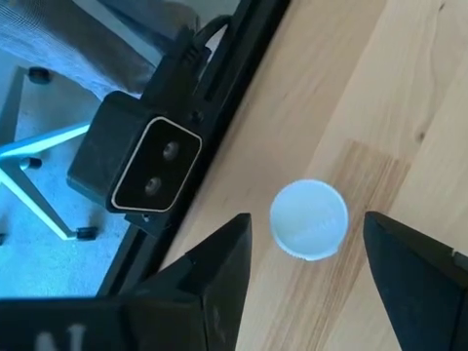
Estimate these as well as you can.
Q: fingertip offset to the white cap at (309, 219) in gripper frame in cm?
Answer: left by 0.1 centimetres; up by 0.4 centimetres; back by 0.2 centimetres
